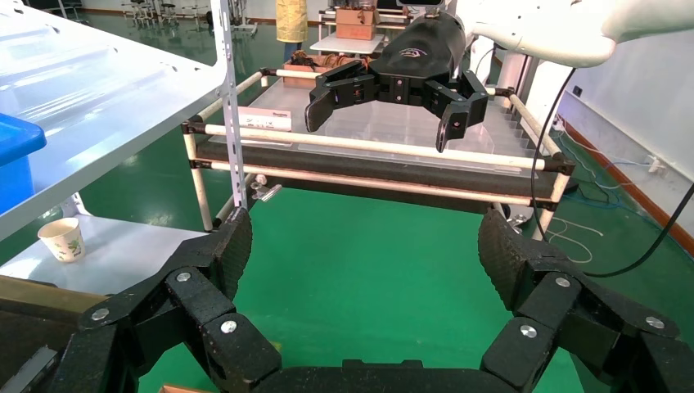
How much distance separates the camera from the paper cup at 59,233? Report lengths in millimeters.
around 775 mm
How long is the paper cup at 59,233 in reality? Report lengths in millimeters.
around 101 mm
